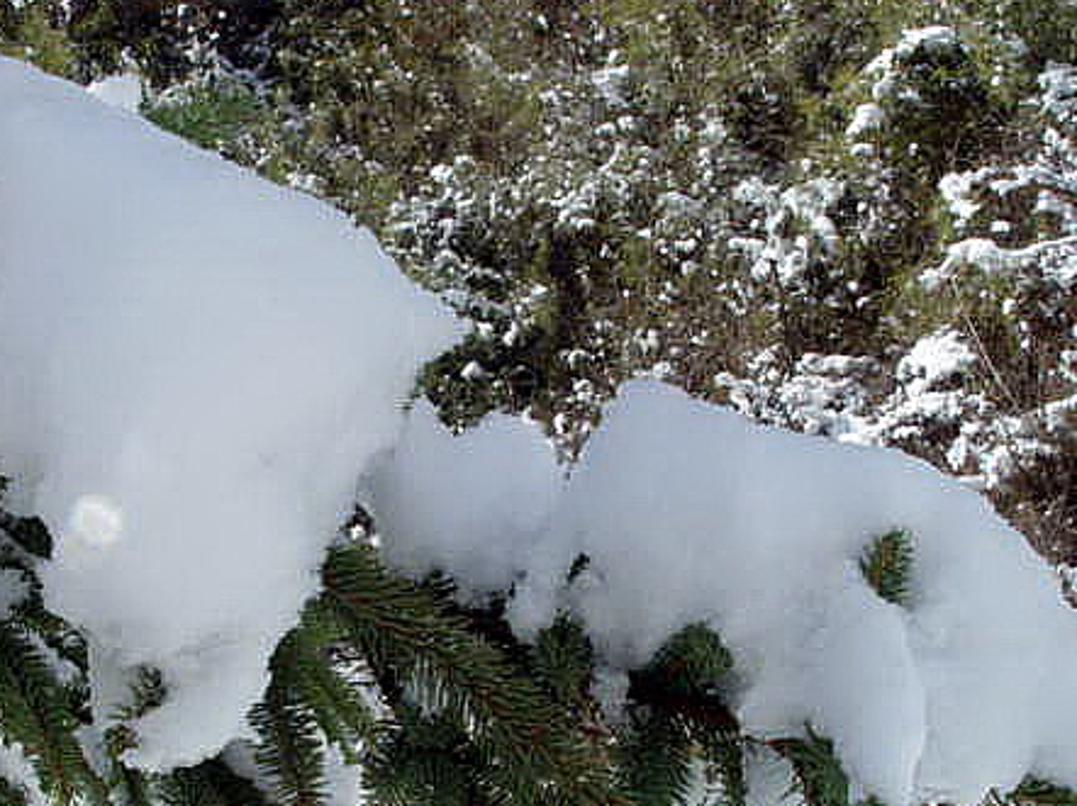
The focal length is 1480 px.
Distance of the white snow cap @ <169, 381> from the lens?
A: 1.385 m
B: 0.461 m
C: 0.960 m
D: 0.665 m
D
